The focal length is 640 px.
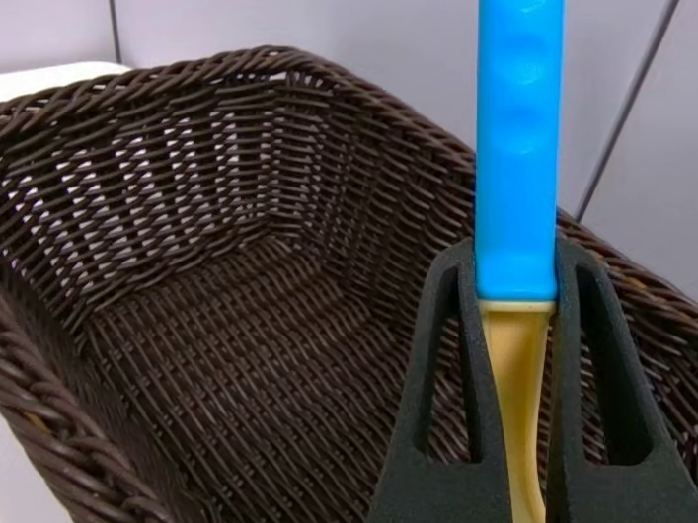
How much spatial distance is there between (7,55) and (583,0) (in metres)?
0.418

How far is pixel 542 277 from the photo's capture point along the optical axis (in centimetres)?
11.0

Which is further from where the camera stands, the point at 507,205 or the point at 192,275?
the point at 192,275

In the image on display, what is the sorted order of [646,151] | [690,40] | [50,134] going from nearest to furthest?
[690,40] < [646,151] < [50,134]

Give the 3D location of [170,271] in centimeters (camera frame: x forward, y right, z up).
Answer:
(33.2, -8.6, -0.6)

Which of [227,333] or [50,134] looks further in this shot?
[227,333]

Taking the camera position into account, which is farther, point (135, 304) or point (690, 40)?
point (135, 304)

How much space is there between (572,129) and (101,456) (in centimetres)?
19.7

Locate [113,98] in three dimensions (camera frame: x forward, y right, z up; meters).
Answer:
(0.286, -0.095, 0.067)

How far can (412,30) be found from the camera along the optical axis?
0.298 meters

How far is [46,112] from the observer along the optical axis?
0.272m

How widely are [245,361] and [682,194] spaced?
20.1cm

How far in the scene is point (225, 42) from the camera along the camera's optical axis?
0.422m

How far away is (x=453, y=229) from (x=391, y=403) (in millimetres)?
86

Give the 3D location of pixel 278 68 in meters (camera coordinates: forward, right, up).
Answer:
(0.327, -0.033, 0.094)

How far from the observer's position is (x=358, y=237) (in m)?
0.337

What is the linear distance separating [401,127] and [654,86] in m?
0.118

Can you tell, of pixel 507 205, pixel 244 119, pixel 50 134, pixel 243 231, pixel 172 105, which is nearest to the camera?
pixel 507 205

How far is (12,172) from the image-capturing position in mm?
271

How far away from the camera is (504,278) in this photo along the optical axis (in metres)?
0.111

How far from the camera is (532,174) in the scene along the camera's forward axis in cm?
10.7

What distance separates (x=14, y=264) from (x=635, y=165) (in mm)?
244

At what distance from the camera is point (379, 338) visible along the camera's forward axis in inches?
12.76
